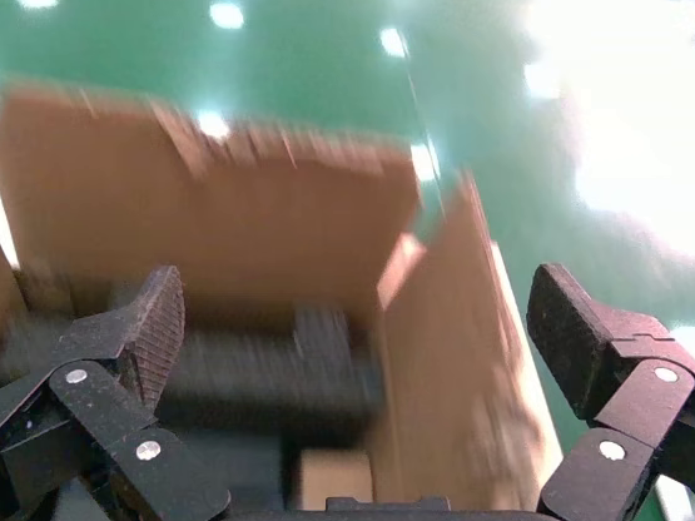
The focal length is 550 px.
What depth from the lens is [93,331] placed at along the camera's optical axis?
111 mm

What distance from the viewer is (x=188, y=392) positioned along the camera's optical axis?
38.0cm

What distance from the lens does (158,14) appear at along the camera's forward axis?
2.061 feet

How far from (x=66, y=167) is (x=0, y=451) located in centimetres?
29.4

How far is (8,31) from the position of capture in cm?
56.0

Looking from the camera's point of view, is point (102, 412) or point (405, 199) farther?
point (405, 199)

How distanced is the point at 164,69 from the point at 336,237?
0.331 meters

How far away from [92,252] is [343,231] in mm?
187

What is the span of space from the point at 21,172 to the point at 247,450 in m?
0.259

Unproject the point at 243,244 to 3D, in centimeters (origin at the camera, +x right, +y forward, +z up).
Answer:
(-7.5, 39.2, 1.1)

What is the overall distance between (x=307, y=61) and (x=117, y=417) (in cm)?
61.2

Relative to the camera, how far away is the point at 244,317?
453 millimetres

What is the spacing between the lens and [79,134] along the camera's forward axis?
32.0 cm

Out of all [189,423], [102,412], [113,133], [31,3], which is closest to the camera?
[102,412]

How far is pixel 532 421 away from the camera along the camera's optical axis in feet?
0.865

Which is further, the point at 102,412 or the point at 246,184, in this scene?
the point at 246,184

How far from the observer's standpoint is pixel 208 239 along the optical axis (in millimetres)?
386

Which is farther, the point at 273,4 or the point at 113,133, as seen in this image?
the point at 273,4

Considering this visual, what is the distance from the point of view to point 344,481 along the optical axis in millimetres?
414

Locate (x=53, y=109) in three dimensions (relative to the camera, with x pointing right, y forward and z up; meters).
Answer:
(-0.172, 0.308, 0.088)

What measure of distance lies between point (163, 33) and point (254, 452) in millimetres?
474

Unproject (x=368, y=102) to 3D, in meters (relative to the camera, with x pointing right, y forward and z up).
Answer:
(0.024, 0.627, 0.182)

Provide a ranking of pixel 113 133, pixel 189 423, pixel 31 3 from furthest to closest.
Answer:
1. pixel 31 3
2. pixel 189 423
3. pixel 113 133
